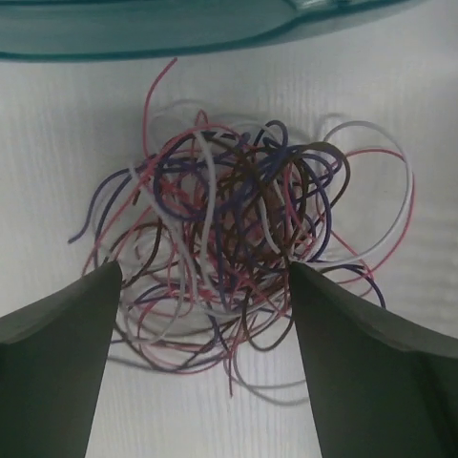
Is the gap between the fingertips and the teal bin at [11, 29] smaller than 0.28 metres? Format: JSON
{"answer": true}

